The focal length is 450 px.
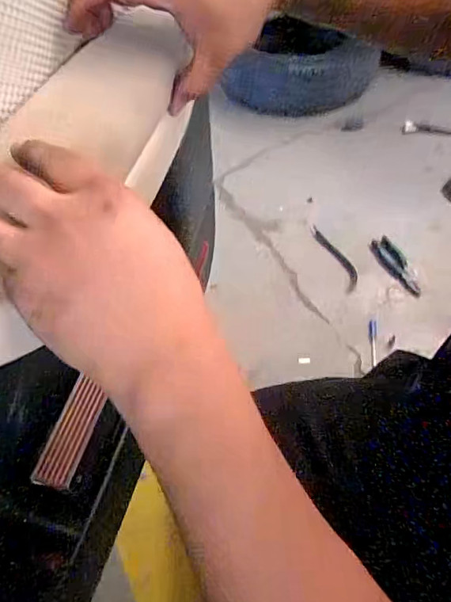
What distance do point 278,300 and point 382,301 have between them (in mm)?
266

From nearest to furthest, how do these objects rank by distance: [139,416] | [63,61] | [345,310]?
[139,416] → [63,61] → [345,310]

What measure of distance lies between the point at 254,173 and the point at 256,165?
1.88 inches

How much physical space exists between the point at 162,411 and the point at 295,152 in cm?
148.3

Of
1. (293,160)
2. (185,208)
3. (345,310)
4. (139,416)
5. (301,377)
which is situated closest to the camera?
(139,416)

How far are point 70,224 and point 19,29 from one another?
18.4 centimetres

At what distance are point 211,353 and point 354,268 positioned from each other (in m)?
1.08

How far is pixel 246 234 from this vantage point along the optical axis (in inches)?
52.24

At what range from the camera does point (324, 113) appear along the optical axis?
1.66 m

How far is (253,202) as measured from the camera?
54.78 inches

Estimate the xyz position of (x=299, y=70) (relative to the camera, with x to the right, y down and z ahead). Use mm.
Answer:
(249, -777, 1518)

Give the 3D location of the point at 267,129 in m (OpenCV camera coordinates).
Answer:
(0.153, -0.618, 1.628)

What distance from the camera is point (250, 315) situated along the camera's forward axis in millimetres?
1165

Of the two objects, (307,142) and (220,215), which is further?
(307,142)

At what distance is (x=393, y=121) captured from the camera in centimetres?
160.4

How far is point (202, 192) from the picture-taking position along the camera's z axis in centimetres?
58.4

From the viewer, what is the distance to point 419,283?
1.18 meters

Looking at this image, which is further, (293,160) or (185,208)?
(293,160)

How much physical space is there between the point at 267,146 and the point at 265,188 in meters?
0.23

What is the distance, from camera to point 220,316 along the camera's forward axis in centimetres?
116.0

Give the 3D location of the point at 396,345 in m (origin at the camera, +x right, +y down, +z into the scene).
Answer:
(0.408, 0.107, 1.075)

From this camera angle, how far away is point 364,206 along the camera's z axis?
1.38 meters
